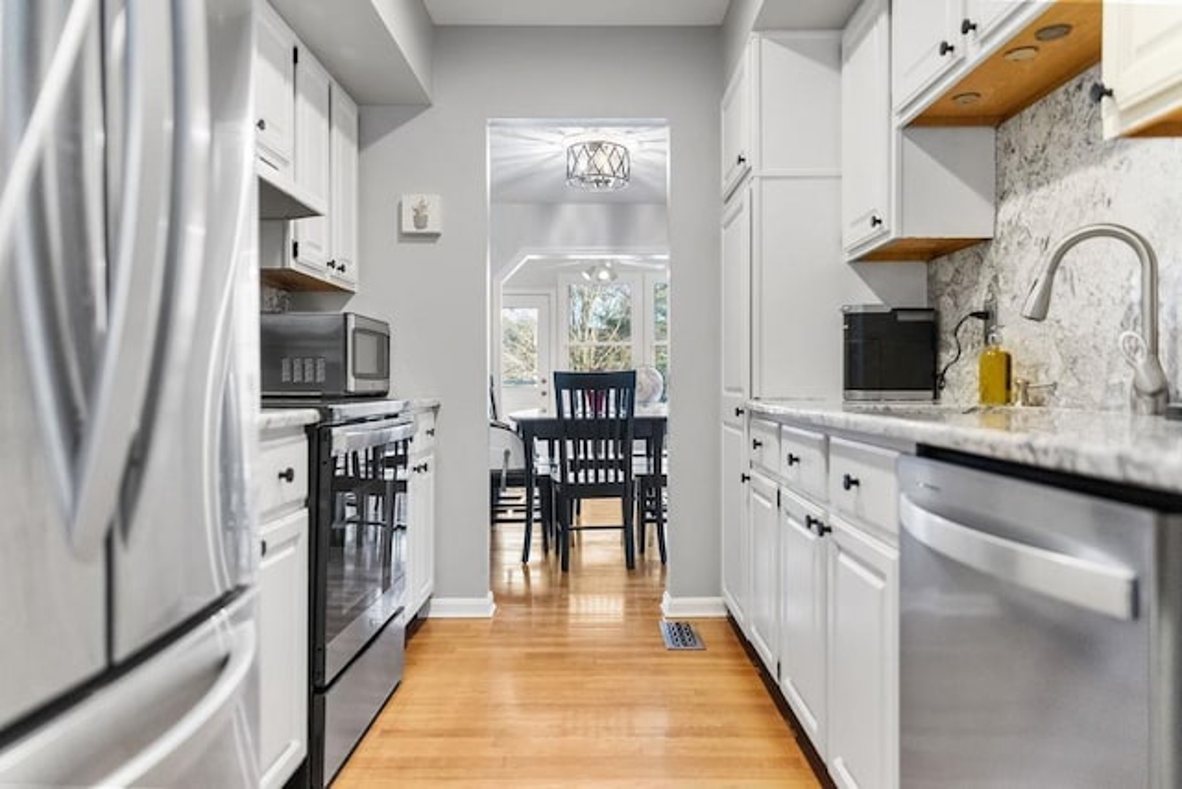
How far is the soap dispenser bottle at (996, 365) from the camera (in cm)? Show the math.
Edges: (995, 333), (994, 407)
Real size ≈ 19.9 cm
Apparent size = sqrt((995 - 994)^2 + (407 - 333)^2) = 74 px
Focal length ≈ 760 px
Depth = focal length * real size / apparent size = 760 * 19.9 / 74 = 204.4 cm
